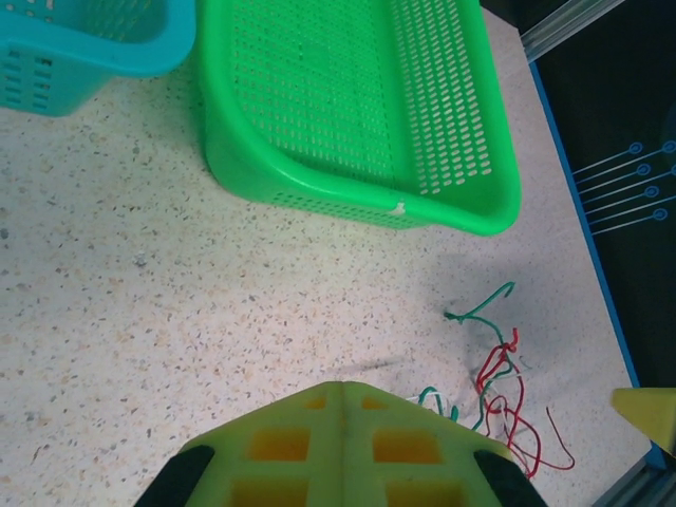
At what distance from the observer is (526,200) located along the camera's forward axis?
0.556 m

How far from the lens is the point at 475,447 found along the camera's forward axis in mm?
64

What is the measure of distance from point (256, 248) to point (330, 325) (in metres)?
0.078

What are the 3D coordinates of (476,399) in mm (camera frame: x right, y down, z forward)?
(129, 136, 378)

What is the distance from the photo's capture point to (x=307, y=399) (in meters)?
0.081

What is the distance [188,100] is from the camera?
0.286m

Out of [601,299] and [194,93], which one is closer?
[194,93]

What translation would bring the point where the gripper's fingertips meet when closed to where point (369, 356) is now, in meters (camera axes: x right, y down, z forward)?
(0.023, 0.046, 0.225)

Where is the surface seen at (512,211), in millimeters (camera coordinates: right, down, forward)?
(135, -32, 317)

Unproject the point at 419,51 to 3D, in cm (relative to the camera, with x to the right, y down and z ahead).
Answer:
(8.3, -20.5, 41.5)

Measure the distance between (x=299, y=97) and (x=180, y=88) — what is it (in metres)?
0.100

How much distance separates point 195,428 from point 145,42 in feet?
0.639

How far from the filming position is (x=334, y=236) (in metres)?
0.332

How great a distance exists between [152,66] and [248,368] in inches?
6.94

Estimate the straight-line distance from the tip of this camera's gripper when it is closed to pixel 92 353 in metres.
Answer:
0.174

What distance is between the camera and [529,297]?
19.22 inches

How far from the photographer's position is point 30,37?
137 mm

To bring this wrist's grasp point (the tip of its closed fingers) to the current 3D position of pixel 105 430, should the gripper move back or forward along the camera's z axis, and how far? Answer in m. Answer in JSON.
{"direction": "forward", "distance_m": 0.111}

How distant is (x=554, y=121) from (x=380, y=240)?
1.771 feet

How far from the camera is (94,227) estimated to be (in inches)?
8.96

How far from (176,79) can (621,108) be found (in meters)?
0.685

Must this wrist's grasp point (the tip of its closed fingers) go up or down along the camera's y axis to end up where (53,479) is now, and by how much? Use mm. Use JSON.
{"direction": "down", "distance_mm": 70}

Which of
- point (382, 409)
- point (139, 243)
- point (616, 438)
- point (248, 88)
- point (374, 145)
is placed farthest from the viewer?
point (616, 438)

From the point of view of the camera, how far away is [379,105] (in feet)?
1.344

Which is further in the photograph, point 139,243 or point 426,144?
point 426,144

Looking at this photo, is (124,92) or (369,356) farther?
(369,356)

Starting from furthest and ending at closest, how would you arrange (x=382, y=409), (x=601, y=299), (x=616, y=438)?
(x=601, y=299) → (x=616, y=438) → (x=382, y=409)
